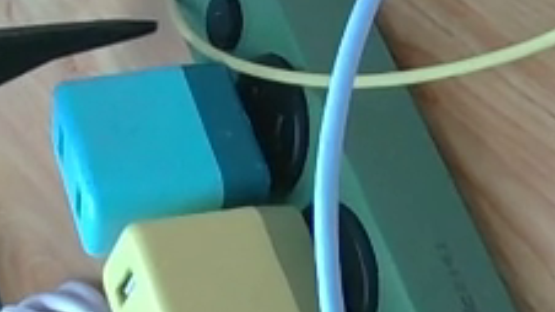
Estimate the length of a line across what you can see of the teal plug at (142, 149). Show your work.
Real size ~ 4.7 cm
Endpoints: (62, 176), (246, 115)
Apparent size = sqrt((246 - 62)**2 + (176 - 115)**2) = 194 px
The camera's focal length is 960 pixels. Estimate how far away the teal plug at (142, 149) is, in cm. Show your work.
Distance = focal length * real size / apparent size = 960 * 4.7 / 194 = 23.3 cm
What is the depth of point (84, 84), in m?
0.229
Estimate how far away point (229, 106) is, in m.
0.237
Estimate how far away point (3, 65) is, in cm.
25.5
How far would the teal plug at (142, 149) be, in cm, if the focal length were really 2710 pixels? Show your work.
Distance = focal length * real size / apparent size = 2710 * 4.7 / 194 = 65.7 cm
